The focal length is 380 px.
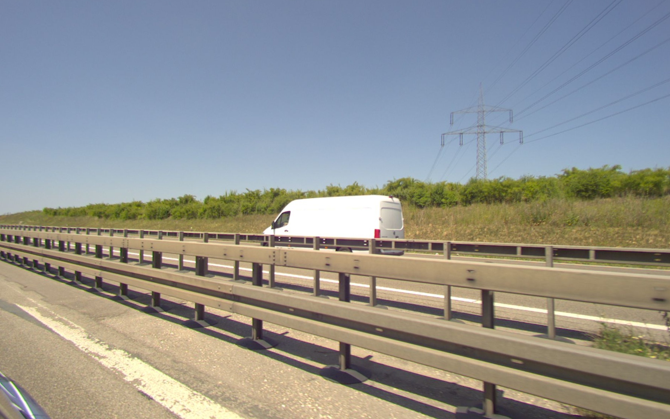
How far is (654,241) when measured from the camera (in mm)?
21534

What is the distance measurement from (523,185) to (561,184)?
2.93m

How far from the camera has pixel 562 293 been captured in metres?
2.35

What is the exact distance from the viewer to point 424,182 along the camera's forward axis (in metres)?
38.3

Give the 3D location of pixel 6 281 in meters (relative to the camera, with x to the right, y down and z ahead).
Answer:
(-8.09, 1.72, 8.88)

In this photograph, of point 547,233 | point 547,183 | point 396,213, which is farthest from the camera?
point 547,183

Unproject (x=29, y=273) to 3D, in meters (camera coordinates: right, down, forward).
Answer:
(-8.80, 1.78, 10.41)

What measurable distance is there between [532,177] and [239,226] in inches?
1265

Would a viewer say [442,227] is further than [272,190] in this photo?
No

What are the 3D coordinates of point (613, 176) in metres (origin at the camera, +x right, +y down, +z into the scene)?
(19.46, -2.27, 27.21)

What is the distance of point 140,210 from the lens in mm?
72604

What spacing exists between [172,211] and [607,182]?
2314 inches

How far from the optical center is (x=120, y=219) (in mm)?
73534

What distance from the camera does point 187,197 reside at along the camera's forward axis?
63.3 m

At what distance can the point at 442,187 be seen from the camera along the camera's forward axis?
33.6 metres

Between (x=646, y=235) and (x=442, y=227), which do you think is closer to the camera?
(x=442, y=227)

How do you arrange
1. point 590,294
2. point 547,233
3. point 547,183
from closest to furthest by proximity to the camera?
point 590,294 → point 547,233 → point 547,183

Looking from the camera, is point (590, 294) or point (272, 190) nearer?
point (590, 294)

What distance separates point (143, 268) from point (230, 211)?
40242 millimetres

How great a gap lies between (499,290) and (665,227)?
26.4 meters

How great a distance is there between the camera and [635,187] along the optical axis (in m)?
25.9

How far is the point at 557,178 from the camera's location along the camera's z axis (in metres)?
30.8

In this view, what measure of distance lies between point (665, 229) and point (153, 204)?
71.5 metres
